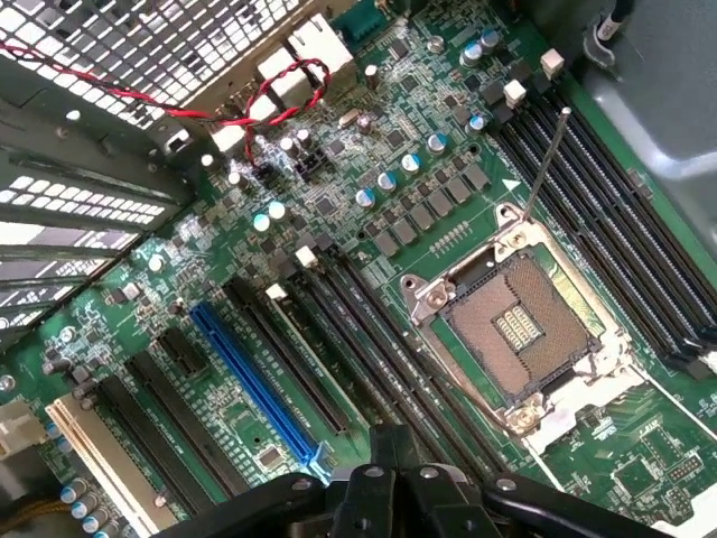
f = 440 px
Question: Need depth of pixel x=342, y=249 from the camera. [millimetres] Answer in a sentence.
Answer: From the look of it, pixel x=342, y=249 is 212 millimetres from the camera.

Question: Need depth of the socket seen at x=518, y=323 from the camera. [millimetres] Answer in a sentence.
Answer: From the look of it, the socket seen at x=518, y=323 is 210 millimetres from the camera.

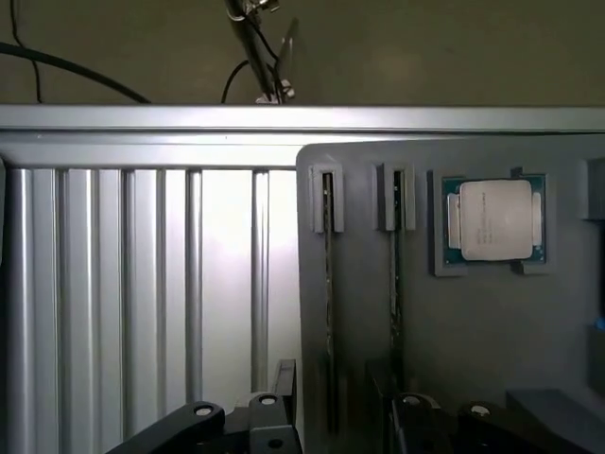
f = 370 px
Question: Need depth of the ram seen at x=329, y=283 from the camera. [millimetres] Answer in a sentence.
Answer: From the look of it, the ram seen at x=329, y=283 is 196 millimetres from the camera.

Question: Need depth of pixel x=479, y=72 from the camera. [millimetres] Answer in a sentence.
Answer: From the look of it, pixel x=479, y=72 is 1065 millimetres from the camera.

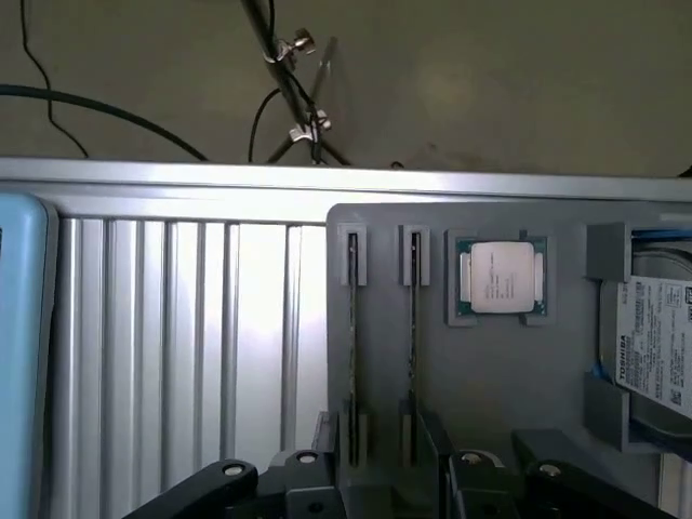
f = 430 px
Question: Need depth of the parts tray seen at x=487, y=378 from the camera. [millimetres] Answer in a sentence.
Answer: From the look of it, the parts tray seen at x=487, y=378 is 266 millimetres from the camera.

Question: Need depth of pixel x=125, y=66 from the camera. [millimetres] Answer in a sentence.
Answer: From the look of it, pixel x=125, y=66 is 1128 millimetres from the camera.

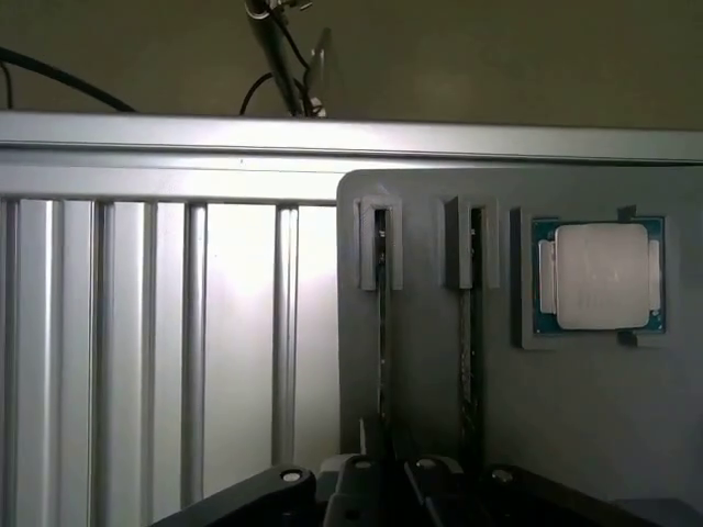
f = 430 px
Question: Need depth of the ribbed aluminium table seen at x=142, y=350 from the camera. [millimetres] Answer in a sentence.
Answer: From the look of it, the ribbed aluminium table seen at x=142, y=350 is 188 millimetres from the camera.

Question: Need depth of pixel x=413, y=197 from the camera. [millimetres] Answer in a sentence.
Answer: From the look of it, pixel x=413, y=197 is 179 millimetres from the camera.

